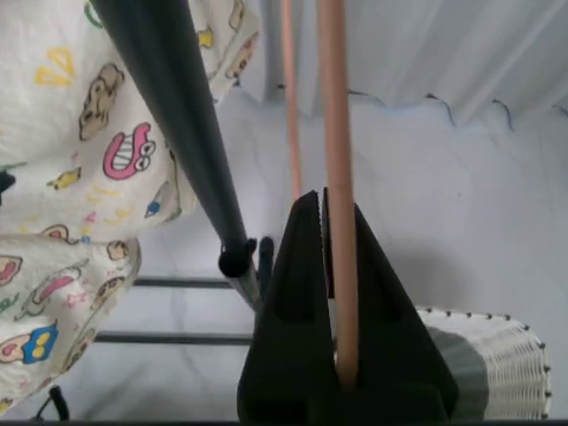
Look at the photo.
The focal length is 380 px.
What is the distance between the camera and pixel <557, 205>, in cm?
approximately 112.2 centimeters
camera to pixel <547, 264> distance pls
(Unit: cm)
approximately 106.9 centimeters
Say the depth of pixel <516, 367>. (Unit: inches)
approximately 24.7 inches
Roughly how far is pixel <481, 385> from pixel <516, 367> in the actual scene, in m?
approximately 0.105 meters
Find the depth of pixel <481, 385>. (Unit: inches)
approximately 27.8 inches
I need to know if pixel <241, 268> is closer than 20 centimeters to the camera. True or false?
false
